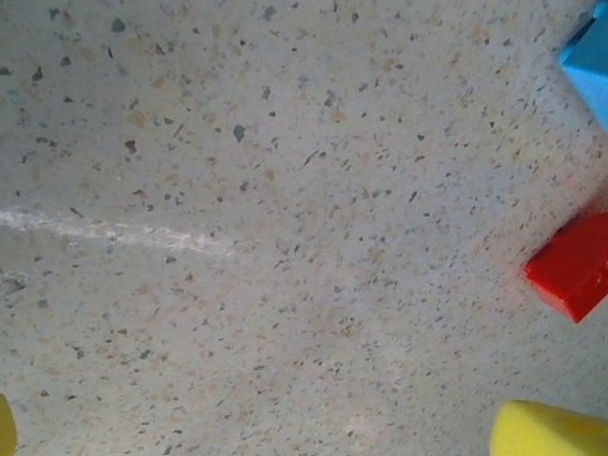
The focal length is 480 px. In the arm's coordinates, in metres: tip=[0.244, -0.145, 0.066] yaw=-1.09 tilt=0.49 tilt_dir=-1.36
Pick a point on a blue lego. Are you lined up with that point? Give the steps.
Blue lego: pixel (599, 60)
Spot straight below the gripper: (159, 266)
Gap right in the image ≈ 0.139 m
Gap up in the image ≈ 0.044 m
Image right, in the arm's axes = (cos(yaw), sin(yaw)) = (cos(-1.09), sin(-1.09)) = (0.462, -0.887)
Image up, in the arm's axes = (-sin(yaw), cos(yaw)) = (0.887, 0.462)
Move = gap right × image right + gap up × image up = 0.139 × (0.462, -0.887) + 0.044 × (0.887, 0.462) = (0.103, -0.103) m
Target = tip + move = (0.244, -0.145) + (0.103, -0.103) = (0.347, -0.248) m
Length of the move = √(0.103² + (-0.103)²) = 0.146 m
Lined up (within 0.02 m)? 0.146 ≥ 0.02, so no
